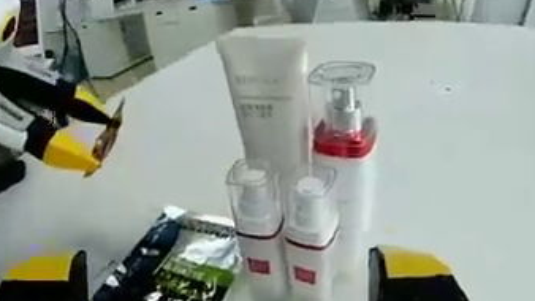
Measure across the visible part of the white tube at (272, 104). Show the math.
Physical span ≈ 5.0 cm
Opposite edges: (235, 107), (308, 103)
Span in the image = √((308 - 235)² + (107 - 103)²) = 73 px
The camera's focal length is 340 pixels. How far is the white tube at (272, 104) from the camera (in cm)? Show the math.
Depth = focal length · physical span / span in the image = 340 · 5.0 / 73 = 23.3 cm
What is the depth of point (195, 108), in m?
0.630
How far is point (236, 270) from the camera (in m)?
0.267
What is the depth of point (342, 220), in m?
0.209
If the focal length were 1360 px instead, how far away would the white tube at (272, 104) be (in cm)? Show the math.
Depth = focal length · physical span / span in the image = 1360 · 5.0 / 73 = 93.2 cm
